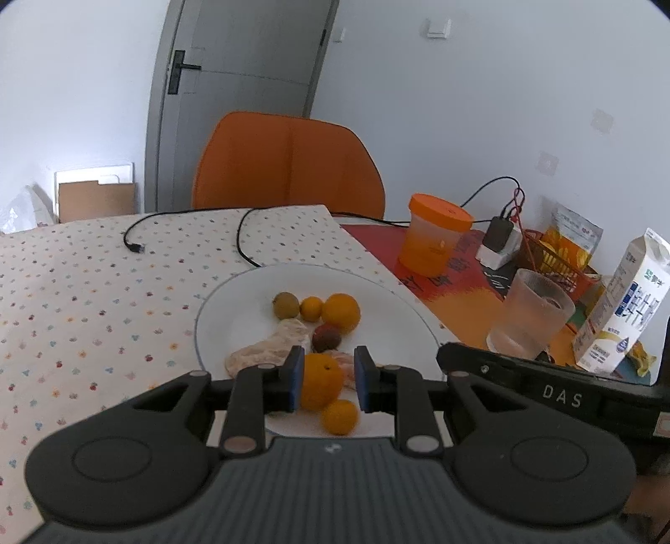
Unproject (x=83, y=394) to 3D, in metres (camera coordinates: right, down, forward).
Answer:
(-0.191, 0.088, 0.170)

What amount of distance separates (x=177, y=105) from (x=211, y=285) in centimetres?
139.2

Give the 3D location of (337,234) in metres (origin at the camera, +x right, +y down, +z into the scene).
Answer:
(0.007, -0.073, 0.505)

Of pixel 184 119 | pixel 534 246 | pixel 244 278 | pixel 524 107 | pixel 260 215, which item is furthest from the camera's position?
pixel 184 119

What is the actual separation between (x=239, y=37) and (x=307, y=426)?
1.68 meters

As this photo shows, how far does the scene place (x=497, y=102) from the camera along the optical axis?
0.70 meters

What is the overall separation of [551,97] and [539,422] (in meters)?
0.88

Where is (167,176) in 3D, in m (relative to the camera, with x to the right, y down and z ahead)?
(-0.858, -0.535, 1.390)

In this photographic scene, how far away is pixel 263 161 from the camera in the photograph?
66.2 cm

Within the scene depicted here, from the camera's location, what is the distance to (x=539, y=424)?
0.189 ft

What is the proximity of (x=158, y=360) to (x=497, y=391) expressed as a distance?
0.796 feet

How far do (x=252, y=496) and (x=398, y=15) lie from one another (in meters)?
1.46

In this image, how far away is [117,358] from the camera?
209mm

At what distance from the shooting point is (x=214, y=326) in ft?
0.77

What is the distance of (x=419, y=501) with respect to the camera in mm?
42

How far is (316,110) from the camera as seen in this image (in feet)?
5.04

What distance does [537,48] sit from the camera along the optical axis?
53.6 centimetres

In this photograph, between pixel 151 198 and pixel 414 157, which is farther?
pixel 151 198

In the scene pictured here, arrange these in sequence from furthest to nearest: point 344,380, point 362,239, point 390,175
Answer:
point 390,175, point 362,239, point 344,380

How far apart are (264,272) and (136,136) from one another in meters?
1.46

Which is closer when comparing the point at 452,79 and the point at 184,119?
the point at 452,79

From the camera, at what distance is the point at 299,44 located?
51.93 inches

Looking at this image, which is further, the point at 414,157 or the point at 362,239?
the point at 414,157
